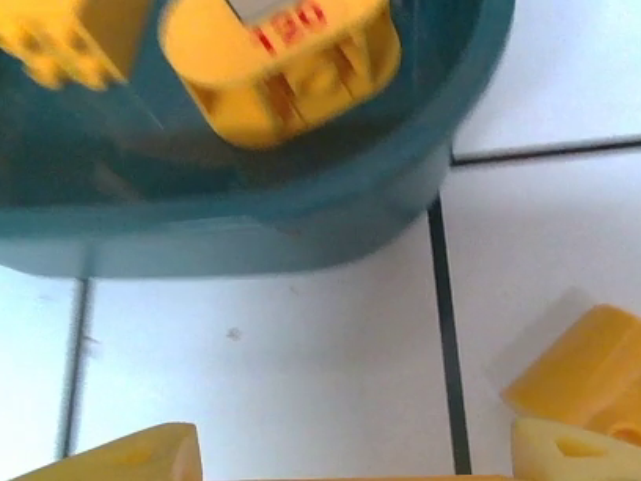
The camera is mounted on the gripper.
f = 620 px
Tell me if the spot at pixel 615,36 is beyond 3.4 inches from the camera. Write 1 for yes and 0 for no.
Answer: 1
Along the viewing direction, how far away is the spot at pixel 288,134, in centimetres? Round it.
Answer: It's 18 centimetres away.
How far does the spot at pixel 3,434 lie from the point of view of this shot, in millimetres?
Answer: Its depth is about 165 millimetres.
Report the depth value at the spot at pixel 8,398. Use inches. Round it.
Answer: I'd say 7 inches.
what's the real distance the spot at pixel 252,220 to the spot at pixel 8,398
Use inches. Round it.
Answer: It comes to 4 inches.
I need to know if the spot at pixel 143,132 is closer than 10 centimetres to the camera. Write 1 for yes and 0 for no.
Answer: 0
